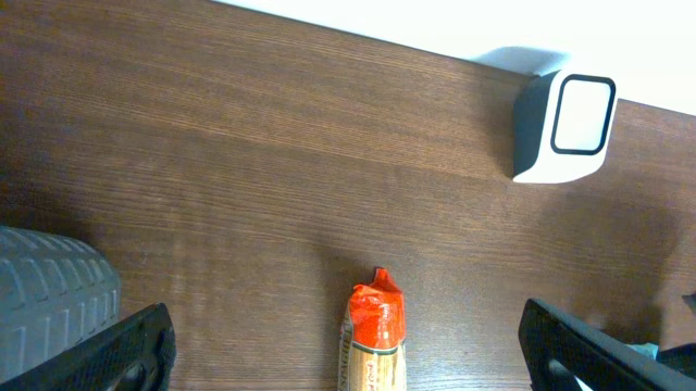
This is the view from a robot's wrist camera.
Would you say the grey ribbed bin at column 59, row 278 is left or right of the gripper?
Left for the grey ribbed bin at column 59, row 278.
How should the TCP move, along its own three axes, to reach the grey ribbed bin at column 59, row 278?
Shift 19.2 centimeters left, 7.9 centimeters down and 11.3 centimeters forward.
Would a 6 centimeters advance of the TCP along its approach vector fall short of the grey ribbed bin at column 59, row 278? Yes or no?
Yes
